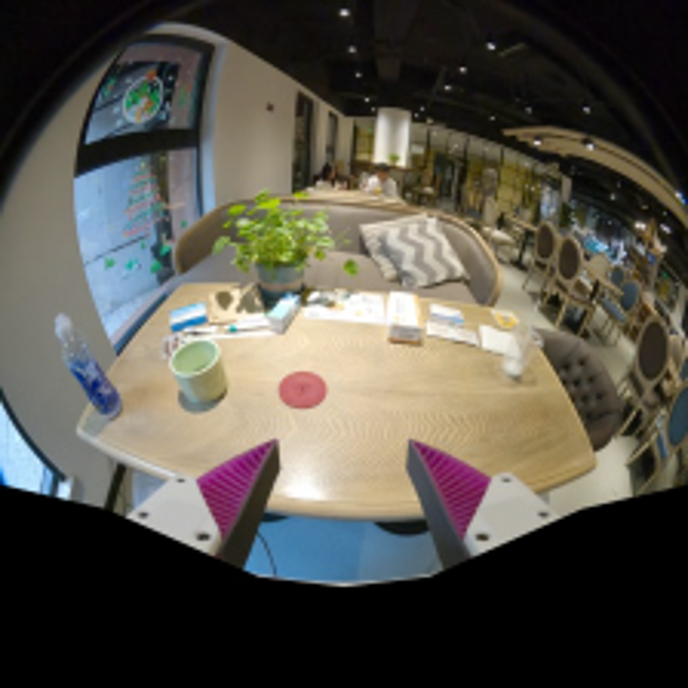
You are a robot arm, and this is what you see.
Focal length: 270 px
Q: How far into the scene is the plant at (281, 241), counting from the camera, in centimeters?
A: 59.7 centimeters.
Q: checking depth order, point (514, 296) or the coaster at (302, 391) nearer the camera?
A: The coaster at (302, 391).
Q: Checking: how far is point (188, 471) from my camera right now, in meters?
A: 0.331 meters.
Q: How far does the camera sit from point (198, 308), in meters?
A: 0.632 meters.
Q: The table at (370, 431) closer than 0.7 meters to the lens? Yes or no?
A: Yes.
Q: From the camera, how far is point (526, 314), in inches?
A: 95.0 inches.
